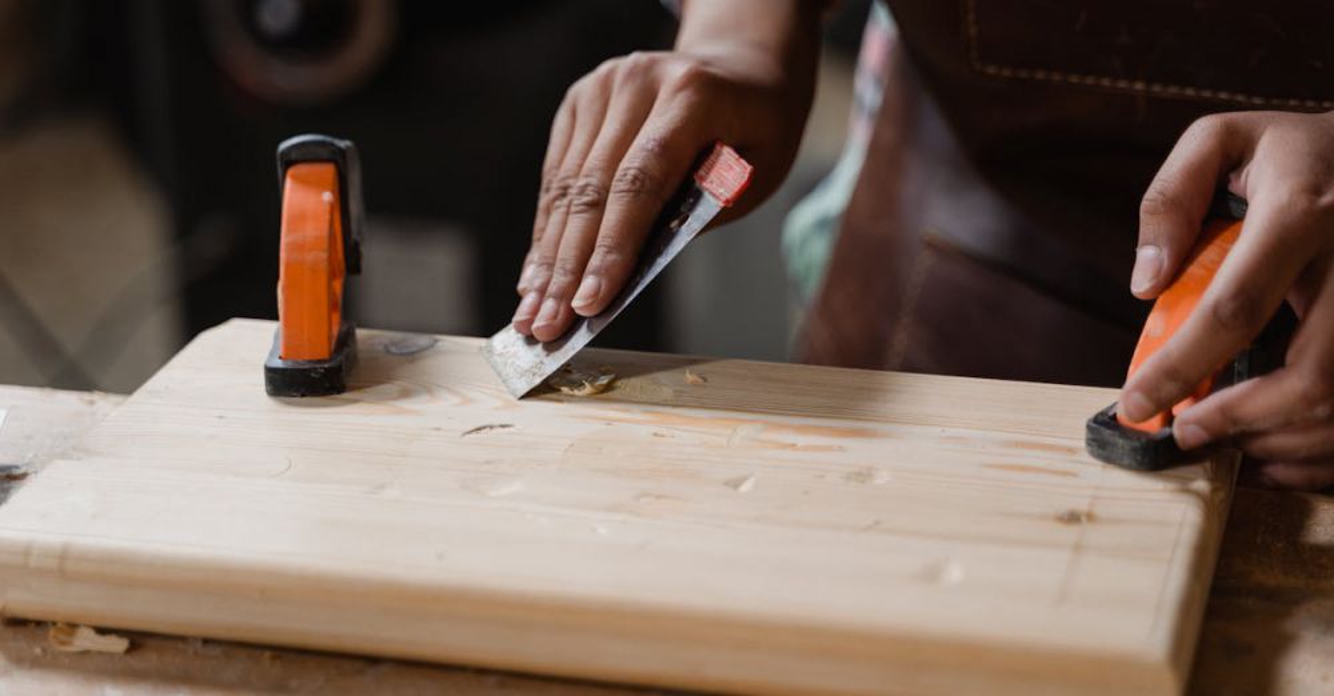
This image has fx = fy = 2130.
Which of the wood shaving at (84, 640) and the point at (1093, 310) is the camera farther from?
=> the point at (1093, 310)
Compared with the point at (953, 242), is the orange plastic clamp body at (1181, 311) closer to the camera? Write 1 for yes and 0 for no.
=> 1
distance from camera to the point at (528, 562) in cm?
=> 64.5 centimetres
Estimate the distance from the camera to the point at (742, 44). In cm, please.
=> 89.0 centimetres
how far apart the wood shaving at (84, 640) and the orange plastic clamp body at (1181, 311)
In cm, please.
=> 37.1 centimetres
